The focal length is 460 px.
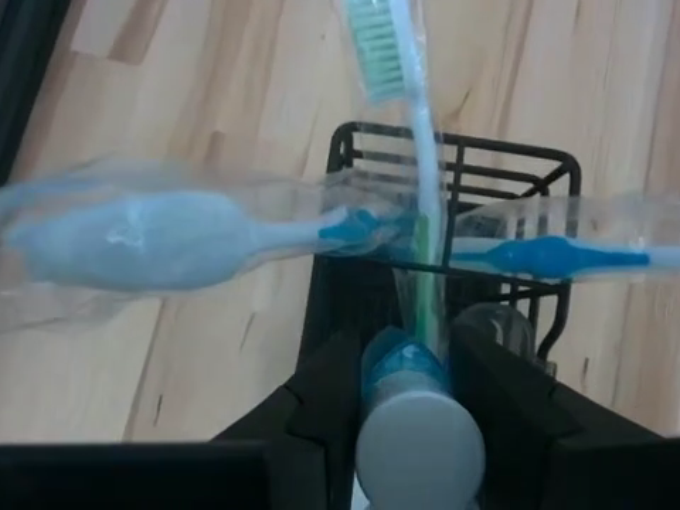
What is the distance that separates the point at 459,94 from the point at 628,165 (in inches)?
3.78

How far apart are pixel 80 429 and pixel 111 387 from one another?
0.081 feet

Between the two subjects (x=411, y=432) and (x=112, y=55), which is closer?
(x=411, y=432)

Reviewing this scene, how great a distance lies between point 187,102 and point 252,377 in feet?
0.481

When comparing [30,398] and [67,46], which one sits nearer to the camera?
[30,398]

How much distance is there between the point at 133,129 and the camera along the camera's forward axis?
0.246 m

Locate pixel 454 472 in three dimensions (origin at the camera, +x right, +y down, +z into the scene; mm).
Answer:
(17, 33, 67)

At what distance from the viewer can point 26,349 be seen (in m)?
0.233

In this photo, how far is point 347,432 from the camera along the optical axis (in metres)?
0.072

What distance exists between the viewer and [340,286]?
0.157 m

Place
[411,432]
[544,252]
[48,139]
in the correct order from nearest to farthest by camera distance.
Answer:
[411,432] → [544,252] → [48,139]

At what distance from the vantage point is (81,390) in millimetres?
230

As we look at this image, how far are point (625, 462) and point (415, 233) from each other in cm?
9.5

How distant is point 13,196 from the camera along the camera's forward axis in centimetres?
23.1

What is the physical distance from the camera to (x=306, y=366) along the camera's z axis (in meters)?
0.083

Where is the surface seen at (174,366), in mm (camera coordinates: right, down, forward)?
(-81, 55, 229)

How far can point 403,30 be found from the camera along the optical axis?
4.31 inches
